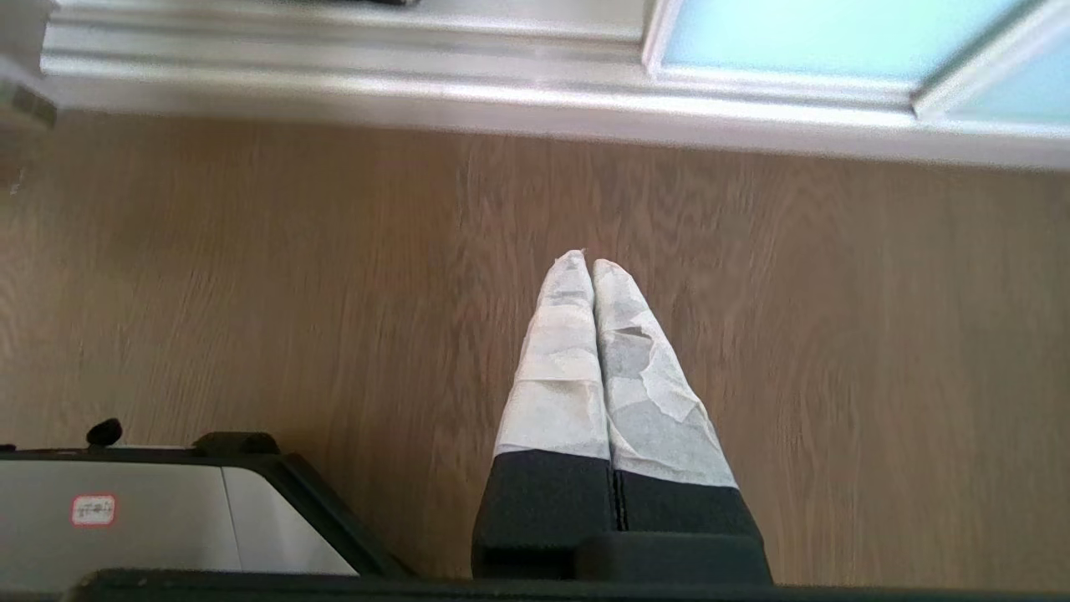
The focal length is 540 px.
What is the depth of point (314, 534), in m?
0.409
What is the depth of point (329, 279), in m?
0.677
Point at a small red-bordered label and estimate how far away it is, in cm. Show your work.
Position in the image: (90, 507)
Edges: (71, 510), (114, 510)
Span in the image = 114 − 71 = 43 px
Physical span ≈ 3.1 cm
Distance from the camera = focal length × physical span / span in the image = 540 × 3.1 / 43 = 38.9 cm
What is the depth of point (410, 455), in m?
0.644
